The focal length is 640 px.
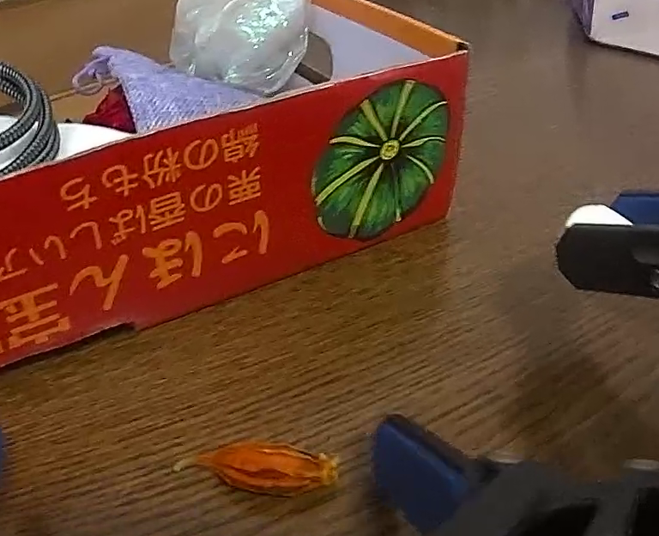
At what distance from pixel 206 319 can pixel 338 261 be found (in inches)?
2.14

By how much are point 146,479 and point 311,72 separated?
8.27 inches

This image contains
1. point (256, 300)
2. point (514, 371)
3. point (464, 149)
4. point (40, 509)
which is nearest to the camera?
point (40, 509)

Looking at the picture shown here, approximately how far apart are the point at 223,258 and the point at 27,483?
0.092 m

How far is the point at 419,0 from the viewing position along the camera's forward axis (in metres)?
0.531

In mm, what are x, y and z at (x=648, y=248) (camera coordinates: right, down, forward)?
(86, -5, 157)

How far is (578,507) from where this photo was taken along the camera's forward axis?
88 mm

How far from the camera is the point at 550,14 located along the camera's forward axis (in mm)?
512

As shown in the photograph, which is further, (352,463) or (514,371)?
(514,371)

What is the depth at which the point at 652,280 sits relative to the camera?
15.6cm

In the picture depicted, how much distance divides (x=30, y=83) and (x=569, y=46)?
0.381 m

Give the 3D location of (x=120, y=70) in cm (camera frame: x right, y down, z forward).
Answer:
(-8.7, -8.5, 25.4)

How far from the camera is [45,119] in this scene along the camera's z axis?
0.220m

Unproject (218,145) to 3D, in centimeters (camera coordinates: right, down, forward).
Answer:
(-3.1, -3.4, 17.6)

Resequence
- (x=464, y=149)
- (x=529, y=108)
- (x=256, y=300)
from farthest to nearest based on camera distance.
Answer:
(x=529, y=108) > (x=464, y=149) > (x=256, y=300)

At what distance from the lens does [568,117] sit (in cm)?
34.3

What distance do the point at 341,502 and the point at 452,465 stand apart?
52mm

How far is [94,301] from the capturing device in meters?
0.184

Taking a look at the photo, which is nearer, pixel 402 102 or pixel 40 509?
pixel 40 509

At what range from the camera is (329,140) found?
199mm

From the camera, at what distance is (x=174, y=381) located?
0.187 m

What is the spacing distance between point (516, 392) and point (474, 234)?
79 mm

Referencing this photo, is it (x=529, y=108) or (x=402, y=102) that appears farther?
(x=529, y=108)
